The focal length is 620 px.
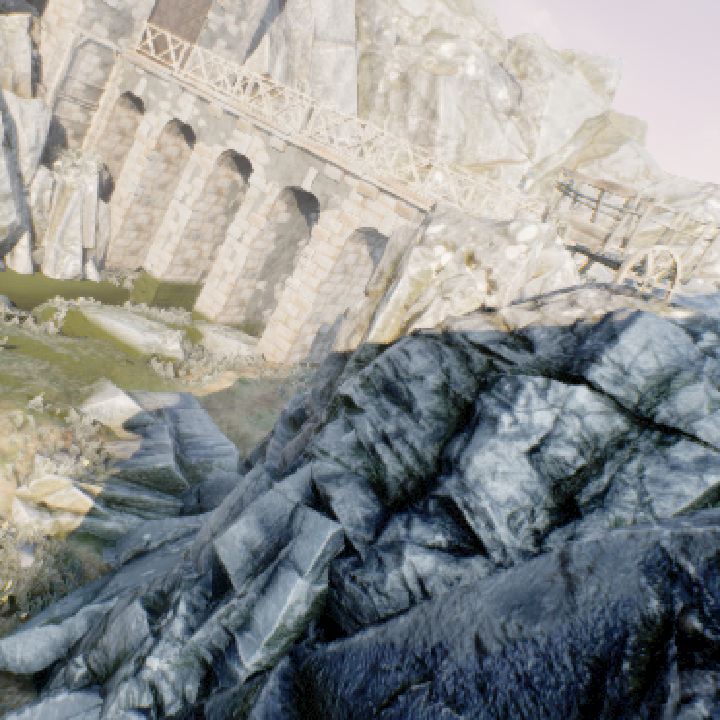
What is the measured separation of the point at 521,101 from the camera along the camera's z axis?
36569mm

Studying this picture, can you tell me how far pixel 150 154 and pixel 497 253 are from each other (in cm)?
1814

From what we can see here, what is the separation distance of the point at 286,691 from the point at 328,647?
0.47 meters

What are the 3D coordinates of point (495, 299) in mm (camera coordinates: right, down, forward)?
(1538, -749, 7491)

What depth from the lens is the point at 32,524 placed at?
9.95 metres

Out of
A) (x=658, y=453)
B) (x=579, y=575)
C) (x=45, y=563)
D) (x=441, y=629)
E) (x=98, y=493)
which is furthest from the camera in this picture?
(x=98, y=493)

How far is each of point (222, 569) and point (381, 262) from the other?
16.4 ft

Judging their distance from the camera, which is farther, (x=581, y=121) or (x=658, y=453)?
(x=581, y=121)

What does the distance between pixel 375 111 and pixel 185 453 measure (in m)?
27.0

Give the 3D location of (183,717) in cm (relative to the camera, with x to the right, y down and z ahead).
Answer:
(-161, 313, 583)

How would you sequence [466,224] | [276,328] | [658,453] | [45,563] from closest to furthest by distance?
[658,453], [466,224], [45,563], [276,328]

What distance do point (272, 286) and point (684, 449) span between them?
729 inches

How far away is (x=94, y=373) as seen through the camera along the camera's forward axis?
1489 centimetres

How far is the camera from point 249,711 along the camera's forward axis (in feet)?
15.1

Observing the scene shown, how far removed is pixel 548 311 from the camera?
6.96 metres

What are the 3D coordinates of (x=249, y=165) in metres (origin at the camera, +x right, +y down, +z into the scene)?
(-4.16, -7.32, 22.19)

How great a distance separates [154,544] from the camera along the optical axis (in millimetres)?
10553

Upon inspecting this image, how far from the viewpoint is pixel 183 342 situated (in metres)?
18.9

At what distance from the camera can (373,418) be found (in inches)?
259

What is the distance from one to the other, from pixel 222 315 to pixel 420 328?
48.5 feet

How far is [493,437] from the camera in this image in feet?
18.8

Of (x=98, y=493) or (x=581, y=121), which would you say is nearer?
(x=98, y=493)

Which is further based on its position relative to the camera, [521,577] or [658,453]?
[658,453]
